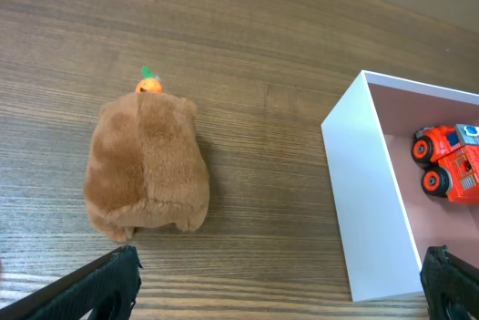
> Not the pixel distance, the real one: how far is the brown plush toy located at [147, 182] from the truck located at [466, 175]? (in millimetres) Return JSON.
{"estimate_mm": 299}
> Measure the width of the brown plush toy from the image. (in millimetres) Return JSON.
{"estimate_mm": 69}
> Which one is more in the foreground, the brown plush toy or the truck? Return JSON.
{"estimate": "brown plush toy"}
